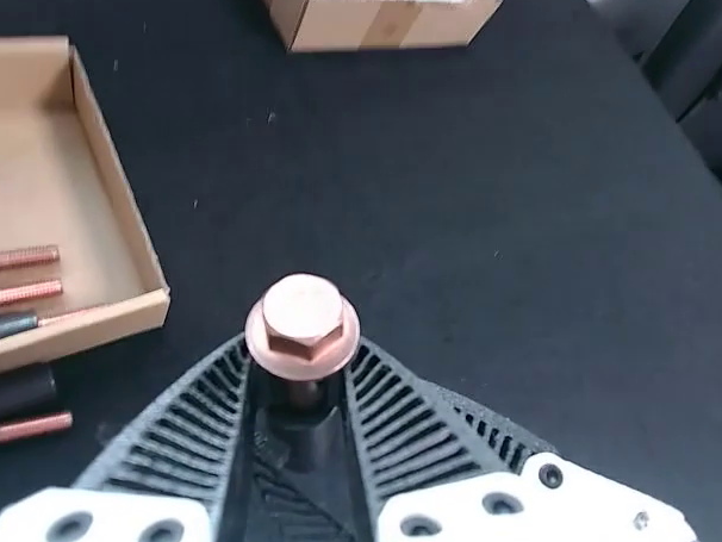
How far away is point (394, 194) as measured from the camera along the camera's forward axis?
0.373m

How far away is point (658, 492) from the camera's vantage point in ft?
1.143

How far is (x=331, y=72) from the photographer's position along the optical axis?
401 mm

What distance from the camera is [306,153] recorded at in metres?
0.360

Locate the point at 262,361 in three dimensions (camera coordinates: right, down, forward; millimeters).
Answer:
(-20, 18, 108)

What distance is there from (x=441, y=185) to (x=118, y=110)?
218 millimetres

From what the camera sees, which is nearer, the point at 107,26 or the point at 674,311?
the point at 107,26

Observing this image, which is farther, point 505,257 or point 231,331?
point 505,257

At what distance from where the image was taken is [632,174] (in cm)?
49.2

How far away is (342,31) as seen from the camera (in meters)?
0.401

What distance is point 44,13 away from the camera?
0.328 metres

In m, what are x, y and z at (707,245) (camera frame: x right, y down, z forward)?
(0.313, -0.023, 0.487)

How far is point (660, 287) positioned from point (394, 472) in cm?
42.6

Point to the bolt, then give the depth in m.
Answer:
(303, 323), 0.104 m

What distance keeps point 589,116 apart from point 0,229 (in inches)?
18.82

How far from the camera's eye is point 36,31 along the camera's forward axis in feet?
1.054

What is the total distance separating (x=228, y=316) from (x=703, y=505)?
334 mm

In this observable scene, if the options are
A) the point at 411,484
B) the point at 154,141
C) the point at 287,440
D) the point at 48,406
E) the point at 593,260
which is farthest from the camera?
the point at 593,260
